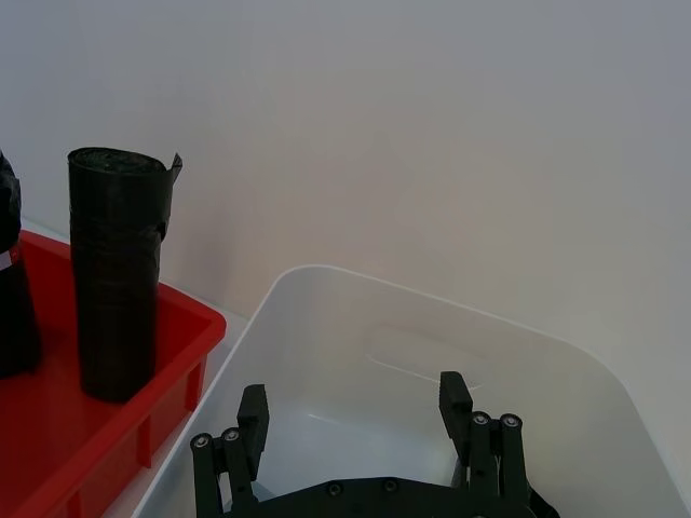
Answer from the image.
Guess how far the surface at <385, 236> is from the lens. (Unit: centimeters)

Close to 31.8 centimeters.

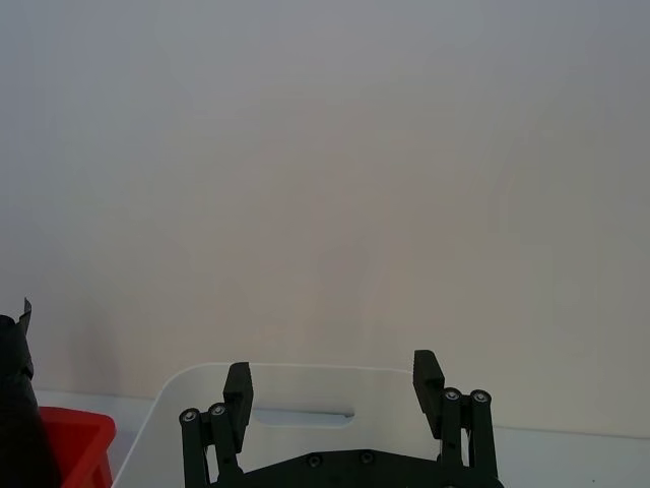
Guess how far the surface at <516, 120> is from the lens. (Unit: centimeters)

Close to 28.1 centimeters.

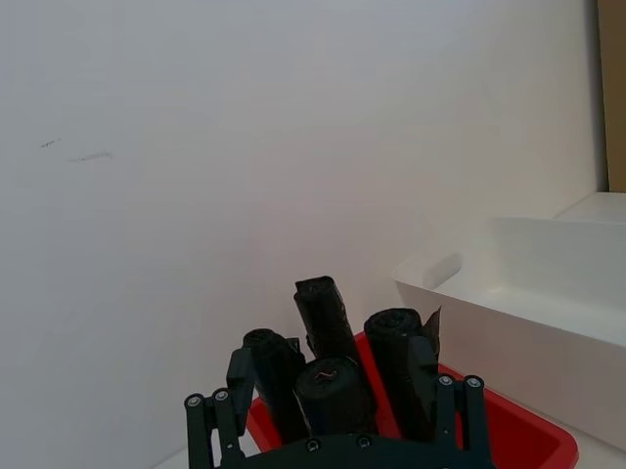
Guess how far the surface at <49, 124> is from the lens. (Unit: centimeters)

Close to 36.4 centimeters.

